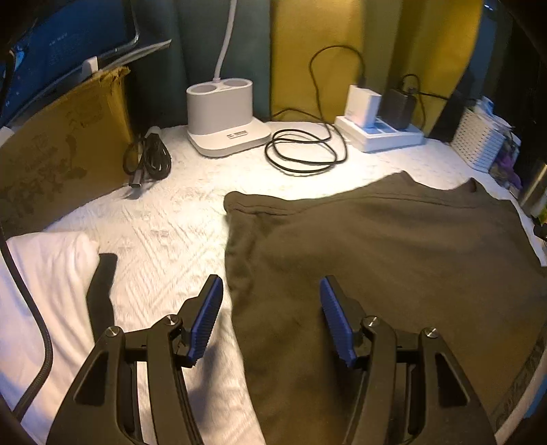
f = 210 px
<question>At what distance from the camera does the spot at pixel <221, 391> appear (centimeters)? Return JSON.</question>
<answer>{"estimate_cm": 9.7}</answer>
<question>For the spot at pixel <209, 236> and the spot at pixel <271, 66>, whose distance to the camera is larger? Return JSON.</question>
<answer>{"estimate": "spot at pixel <271, 66>"}</answer>
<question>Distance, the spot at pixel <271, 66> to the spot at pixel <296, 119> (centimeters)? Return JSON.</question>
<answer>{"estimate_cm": 10.2}</answer>
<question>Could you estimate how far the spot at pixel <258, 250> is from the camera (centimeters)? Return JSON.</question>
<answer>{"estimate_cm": 15.0}</answer>
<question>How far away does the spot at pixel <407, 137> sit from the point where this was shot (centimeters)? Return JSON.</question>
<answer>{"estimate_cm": 28.8}</answer>
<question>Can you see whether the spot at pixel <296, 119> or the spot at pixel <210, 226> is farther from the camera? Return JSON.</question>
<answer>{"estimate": "spot at pixel <296, 119>"}</answer>
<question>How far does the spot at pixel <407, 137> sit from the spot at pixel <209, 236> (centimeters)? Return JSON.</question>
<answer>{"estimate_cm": 35.3}</answer>
